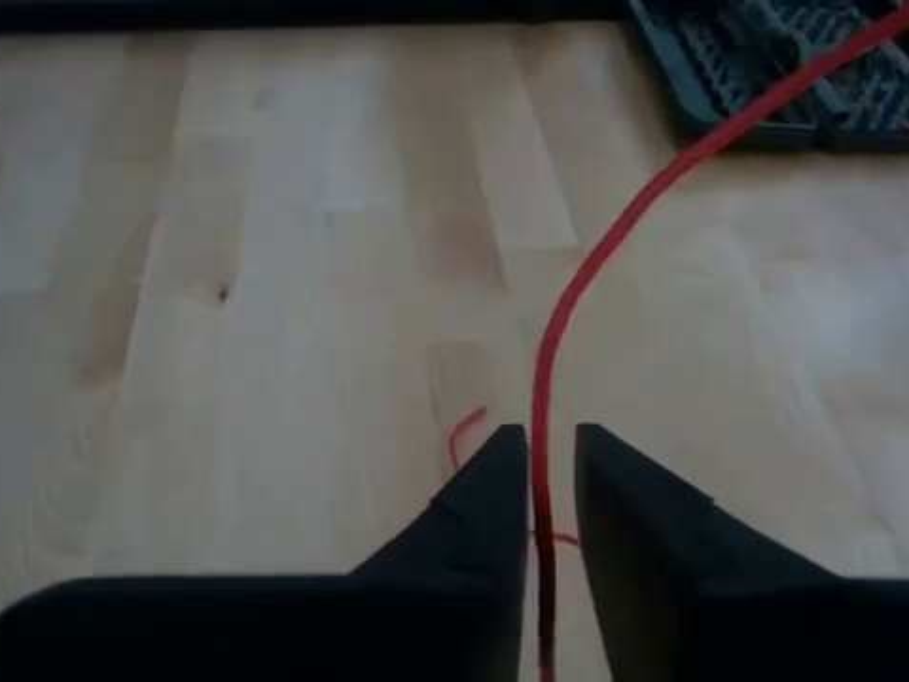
Q1. Check the distance from my fingertips to the dark tool tray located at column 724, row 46. (Unit: millimeters)
A1. My estimate: 419 millimeters.

